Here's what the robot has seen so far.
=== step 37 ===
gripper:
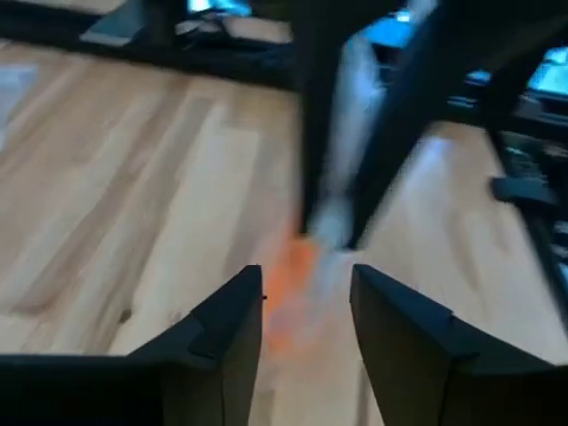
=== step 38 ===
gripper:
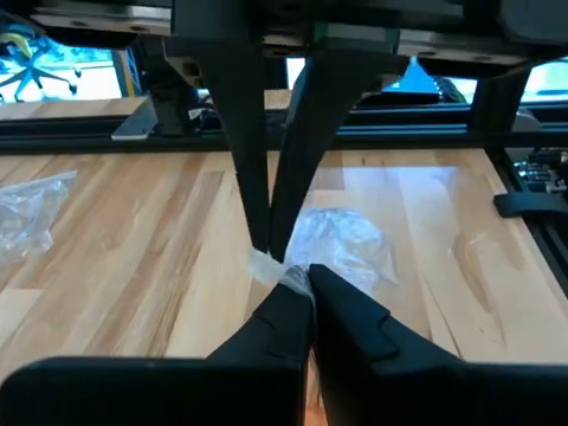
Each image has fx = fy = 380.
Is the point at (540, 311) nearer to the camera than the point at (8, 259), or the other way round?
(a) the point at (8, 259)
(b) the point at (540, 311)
b
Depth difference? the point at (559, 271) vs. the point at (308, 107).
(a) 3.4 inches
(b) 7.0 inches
b
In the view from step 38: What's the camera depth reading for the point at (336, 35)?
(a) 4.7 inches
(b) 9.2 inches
a
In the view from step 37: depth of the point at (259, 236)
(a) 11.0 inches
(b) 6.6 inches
a
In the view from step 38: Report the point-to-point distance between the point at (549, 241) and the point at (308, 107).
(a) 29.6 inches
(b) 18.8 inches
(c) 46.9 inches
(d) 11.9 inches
d
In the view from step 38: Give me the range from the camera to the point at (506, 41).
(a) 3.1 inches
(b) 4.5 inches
b
